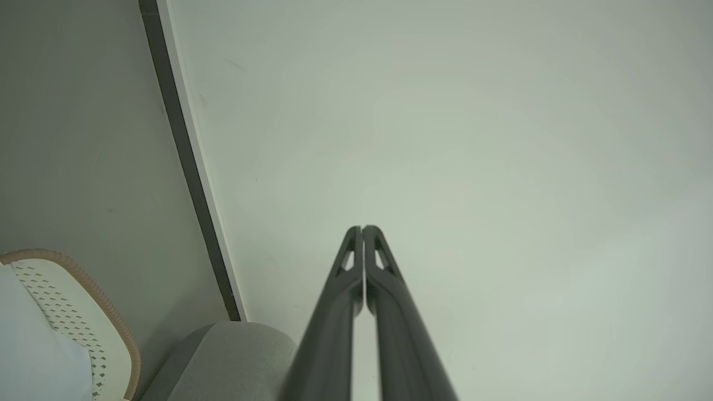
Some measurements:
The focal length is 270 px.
* **sensor-to-point at 179,224 distance:** 726 millimeters
* **the point at 531,372 farther than the point at 96,353 by:** 677 millimeters
* **the point at 394,134 distance to camera:** 670 millimeters
* **the point at 446,125 distance from viewpoint:** 655 millimeters
* **the point at 289,101 depth from viewpoint:** 642 millimeters
* **the point at 610,102 distance from viewpoint:** 601 millimeters
* **distance between the point at 96,353 and the point at 394,134:** 706 millimeters
